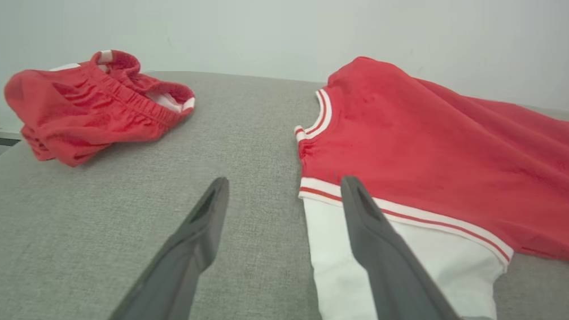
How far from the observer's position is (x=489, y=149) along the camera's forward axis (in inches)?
11.02

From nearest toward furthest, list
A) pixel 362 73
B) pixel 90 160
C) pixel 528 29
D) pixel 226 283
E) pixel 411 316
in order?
pixel 411 316 → pixel 226 283 → pixel 90 160 → pixel 362 73 → pixel 528 29

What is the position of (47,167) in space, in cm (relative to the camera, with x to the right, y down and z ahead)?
(-23.1, 0.7, 25.6)

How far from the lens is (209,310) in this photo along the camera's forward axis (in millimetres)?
164

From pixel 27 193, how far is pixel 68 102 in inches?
3.52

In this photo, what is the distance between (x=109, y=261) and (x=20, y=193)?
128 millimetres

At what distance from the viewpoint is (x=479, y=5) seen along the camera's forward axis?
562 mm

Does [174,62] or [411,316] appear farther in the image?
[174,62]

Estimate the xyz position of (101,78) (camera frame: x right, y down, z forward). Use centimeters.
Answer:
(-18.7, -8.4, 27.7)

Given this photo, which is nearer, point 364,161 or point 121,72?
point 364,161

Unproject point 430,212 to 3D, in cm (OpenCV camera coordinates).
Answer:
(11.8, 4.2, 21.4)

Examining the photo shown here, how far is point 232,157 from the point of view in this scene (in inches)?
10.58

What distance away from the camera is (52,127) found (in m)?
0.225

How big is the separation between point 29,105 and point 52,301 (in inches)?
6.75

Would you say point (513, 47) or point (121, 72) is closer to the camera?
point (121, 72)

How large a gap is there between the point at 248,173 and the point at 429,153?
0.187m

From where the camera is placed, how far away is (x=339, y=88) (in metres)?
0.378

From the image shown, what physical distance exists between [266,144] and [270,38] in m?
0.417

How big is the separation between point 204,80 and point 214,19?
0.228m

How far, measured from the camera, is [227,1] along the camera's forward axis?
58.7 centimetres

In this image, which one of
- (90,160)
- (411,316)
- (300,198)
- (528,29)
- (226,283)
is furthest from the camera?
(528,29)

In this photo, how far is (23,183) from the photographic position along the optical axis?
9.40 inches

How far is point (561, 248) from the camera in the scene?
20.0 centimetres
